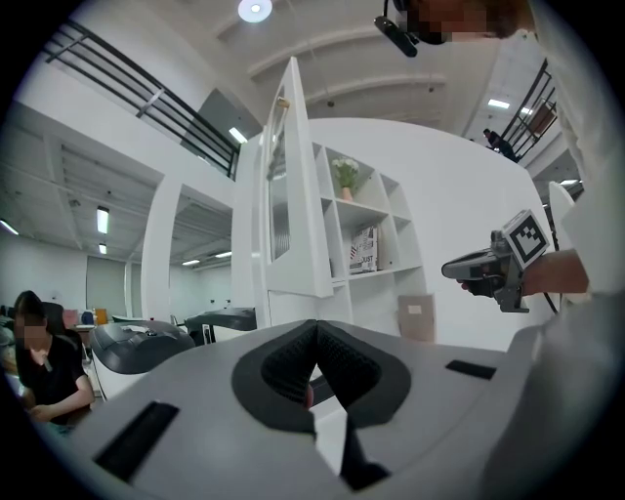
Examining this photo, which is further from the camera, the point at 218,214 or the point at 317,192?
the point at 218,214

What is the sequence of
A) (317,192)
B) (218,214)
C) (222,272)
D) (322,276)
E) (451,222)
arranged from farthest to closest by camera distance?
(222,272), (218,214), (451,222), (317,192), (322,276)

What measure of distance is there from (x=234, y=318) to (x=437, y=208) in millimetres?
1775

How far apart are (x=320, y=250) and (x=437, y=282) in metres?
1.140

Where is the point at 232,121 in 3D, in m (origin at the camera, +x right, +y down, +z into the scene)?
(-2.105, -3.233, 2.801)

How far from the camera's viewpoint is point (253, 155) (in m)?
1.972

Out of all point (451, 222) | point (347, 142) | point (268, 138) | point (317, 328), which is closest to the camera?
point (317, 328)

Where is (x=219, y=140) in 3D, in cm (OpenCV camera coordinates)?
(-162.1, -182.1, 190.9)

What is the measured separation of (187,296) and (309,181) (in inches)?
298.77

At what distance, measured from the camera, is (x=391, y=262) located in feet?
2.522

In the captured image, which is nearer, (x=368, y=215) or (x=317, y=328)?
(x=317, y=328)

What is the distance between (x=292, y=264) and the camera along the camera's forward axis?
0.177 metres

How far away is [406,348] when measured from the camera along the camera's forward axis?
61mm

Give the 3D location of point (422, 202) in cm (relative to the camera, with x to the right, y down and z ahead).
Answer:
(86.8, -36.5, 101.8)

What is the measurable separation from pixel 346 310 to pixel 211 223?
2961 mm

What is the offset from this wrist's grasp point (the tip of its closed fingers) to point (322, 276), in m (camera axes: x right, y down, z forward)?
(-0.002, -0.029, 0.013)

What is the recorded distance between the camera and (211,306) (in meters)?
5.504

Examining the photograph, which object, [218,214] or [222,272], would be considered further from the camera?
[222,272]

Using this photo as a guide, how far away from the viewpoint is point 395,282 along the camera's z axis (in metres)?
1.042

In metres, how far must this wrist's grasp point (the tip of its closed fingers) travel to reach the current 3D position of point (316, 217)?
0.086

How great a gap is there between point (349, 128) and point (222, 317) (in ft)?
7.756

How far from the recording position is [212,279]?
5.633m

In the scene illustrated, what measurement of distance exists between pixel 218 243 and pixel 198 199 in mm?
2589

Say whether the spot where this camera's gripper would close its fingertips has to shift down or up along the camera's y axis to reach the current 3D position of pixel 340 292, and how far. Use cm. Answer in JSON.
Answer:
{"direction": "down", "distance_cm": 11.5}

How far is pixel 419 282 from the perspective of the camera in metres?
0.896

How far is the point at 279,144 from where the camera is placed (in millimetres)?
272

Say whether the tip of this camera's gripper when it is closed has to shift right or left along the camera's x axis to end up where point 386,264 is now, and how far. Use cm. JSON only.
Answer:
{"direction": "right", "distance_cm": 39.4}
